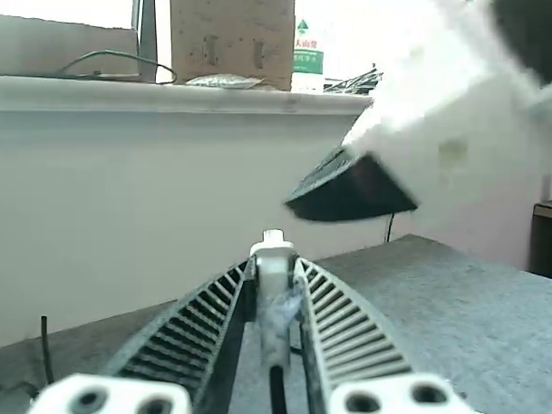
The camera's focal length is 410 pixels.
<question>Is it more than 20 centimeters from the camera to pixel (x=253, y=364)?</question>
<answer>Yes</answer>
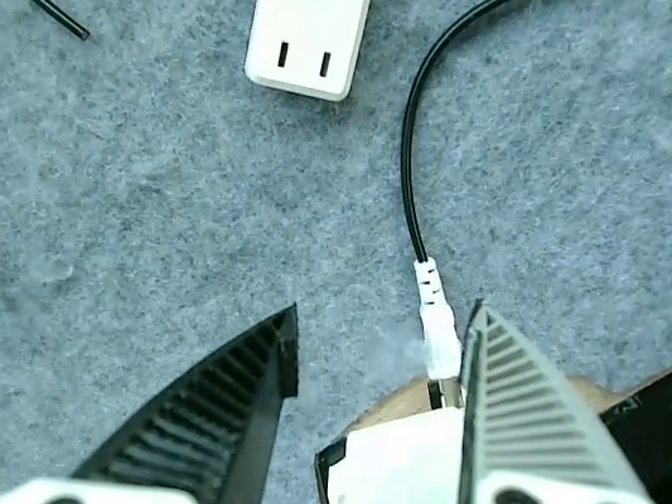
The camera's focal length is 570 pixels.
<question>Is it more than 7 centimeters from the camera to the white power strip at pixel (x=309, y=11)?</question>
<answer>Yes</answer>
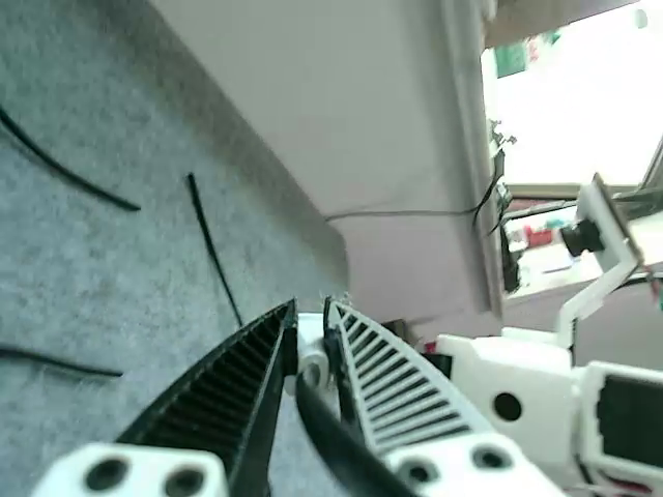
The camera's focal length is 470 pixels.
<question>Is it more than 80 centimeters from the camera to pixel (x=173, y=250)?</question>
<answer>No</answer>
